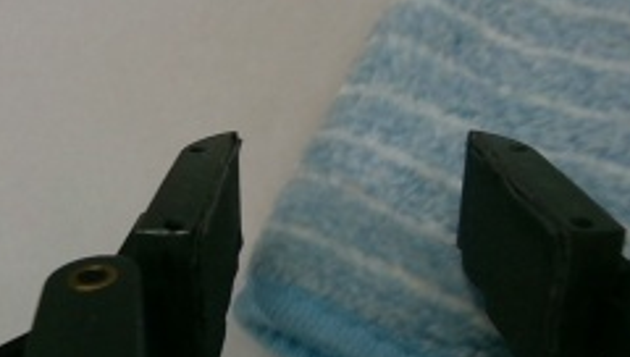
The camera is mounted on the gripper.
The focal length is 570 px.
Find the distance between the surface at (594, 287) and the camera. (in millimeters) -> 71 millimeters
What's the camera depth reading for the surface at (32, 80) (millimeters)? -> 187 millimeters
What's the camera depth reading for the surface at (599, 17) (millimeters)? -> 146 millimeters
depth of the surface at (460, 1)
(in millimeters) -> 150 millimeters
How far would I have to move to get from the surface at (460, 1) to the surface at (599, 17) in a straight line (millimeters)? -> 36 millimeters
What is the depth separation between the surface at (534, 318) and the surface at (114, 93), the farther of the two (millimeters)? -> 101 millimeters
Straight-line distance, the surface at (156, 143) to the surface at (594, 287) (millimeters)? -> 127 millimeters
